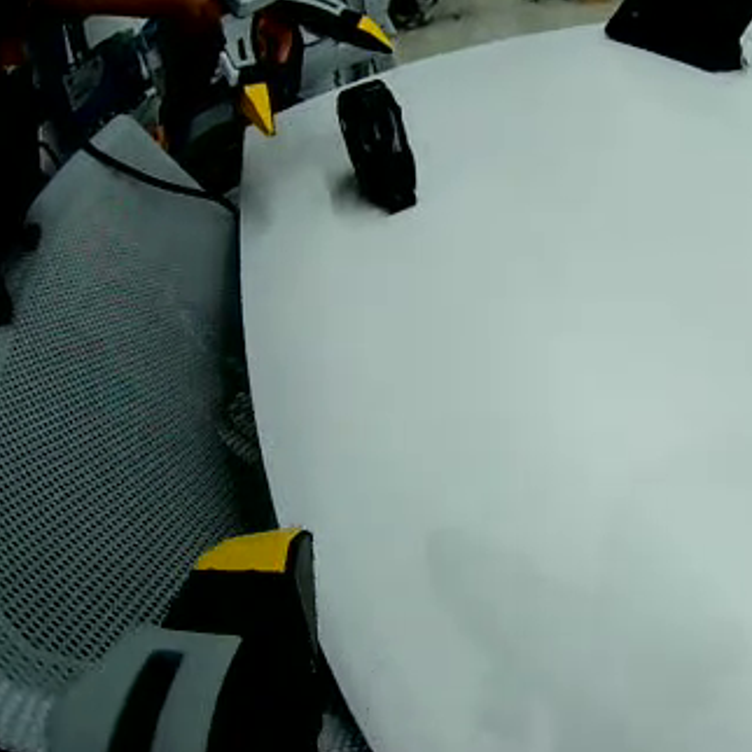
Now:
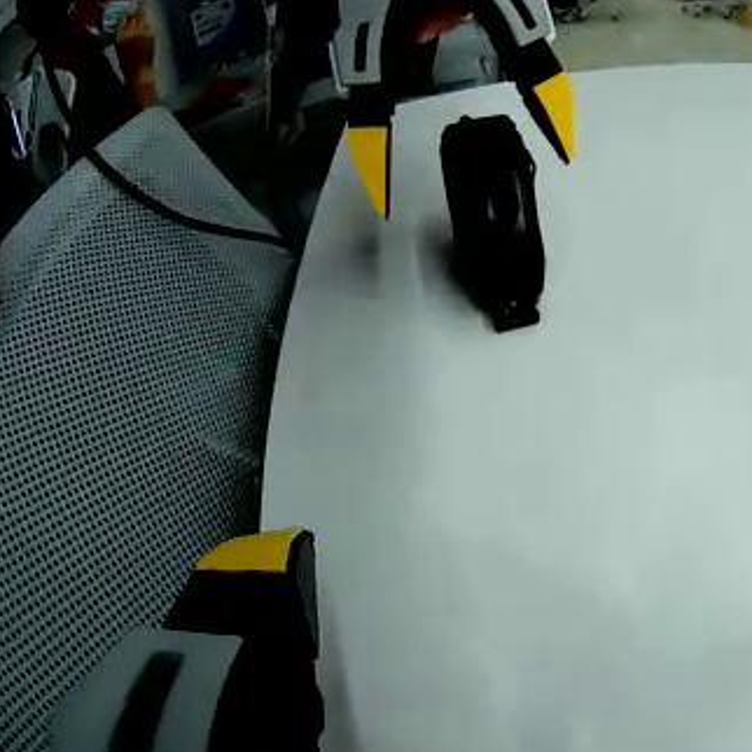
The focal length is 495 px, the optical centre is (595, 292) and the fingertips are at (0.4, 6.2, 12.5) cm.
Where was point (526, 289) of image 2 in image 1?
[405, 187]
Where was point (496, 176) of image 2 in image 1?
[380, 114]
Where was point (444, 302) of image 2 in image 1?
[349, 208]
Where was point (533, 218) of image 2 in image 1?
[405, 141]
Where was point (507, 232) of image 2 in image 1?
[389, 152]
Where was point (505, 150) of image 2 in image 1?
[381, 98]
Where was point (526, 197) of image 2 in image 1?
[398, 126]
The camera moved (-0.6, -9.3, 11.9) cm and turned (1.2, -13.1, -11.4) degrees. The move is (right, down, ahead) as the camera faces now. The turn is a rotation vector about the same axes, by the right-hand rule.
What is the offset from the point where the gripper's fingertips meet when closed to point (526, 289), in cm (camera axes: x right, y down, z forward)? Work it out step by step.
Same point in image 1: (405, 187)
Lens distortion: too large to triangulate
Depth ≈ 25.7 cm
Right of the camera = (x - centre x) × depth / focal length = (526 - 595) × 25.7 / 495 = -3.6 cm
Down from the camera = (y - centre y) × depth / focal length = (289 - 292) × 25.7 / 495 = -0.2 cm
From the fingertips = (right, down, depth) - fingertips = (-3.6, -0.2, 25.7) - (0.4, 6.2, 12.5) = (-4.0, -6.4, 13.2) cm
Is that point where the fingertips would close? no
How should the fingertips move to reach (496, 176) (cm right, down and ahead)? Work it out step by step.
Same point in image 1: (380, 114)
Lens distortion: too large to triangulate
Depth ≈ 24.8 cm
Right of the camera ≈ -5.1 cm
Down from the camera ≈ -6.0 cm
From the fingertips = (right, down, depth) - fingertips = (-5.1, -6.0, 24.8) - (0.4, 6.2, 12.5) = (-5.5, -12.2, 12.3) cm
Is that point where the fingertips would close? no
